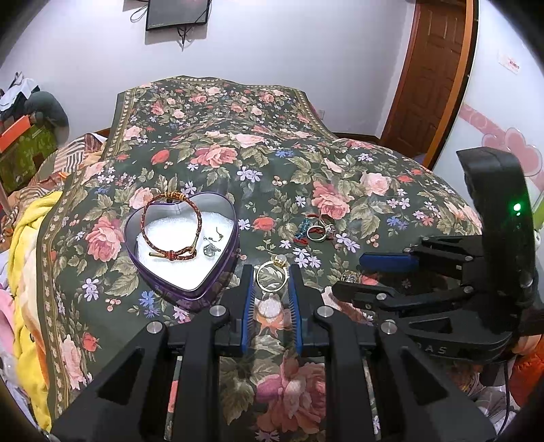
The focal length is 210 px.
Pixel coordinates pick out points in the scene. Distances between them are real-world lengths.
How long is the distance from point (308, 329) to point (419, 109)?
2.16 meters

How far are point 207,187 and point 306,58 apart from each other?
5.384ft

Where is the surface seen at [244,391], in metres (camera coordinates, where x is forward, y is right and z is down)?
(0.099, -0.018, 0.110)

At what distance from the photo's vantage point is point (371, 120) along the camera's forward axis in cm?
194.3

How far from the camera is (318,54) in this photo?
125.3cm

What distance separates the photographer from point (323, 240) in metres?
0.21

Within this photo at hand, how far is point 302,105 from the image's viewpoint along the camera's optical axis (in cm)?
76.4

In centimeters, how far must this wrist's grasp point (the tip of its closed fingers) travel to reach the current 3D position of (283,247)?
6.9

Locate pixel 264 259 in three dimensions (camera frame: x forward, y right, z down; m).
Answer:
(0.183, -0.007, 0.036)

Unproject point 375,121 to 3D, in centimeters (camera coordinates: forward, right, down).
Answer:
(196.5, 115.4, -110.0)

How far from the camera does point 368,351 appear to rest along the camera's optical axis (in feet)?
0.20

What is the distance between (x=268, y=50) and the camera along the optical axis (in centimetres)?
114.3

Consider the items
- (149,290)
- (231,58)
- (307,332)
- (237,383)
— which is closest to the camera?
(307,332)

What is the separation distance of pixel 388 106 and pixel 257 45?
5.030 ft

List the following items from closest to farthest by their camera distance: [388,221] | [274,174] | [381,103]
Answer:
[388,221] < [274,174] < [381,103]

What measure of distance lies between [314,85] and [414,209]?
170.1cm

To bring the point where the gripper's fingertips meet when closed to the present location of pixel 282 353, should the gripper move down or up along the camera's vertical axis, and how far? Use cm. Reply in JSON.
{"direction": "down", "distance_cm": 5.9}

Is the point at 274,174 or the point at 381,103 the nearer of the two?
the point at 274,174

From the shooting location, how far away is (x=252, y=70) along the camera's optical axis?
4.034 ft

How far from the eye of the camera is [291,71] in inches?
52.25

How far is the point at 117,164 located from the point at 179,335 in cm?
29.6

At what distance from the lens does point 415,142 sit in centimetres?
155.1

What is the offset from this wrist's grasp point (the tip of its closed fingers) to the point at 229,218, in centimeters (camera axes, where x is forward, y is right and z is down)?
(4.8, -3.8, -3.6)

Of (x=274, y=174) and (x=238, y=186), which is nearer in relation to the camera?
(x=238, y=186)

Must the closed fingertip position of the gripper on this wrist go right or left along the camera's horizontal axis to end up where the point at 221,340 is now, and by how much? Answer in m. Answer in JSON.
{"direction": "left", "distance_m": 0.019}

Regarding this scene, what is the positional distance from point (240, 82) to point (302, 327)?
1.61m

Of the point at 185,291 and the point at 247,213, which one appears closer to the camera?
the point at 185,291
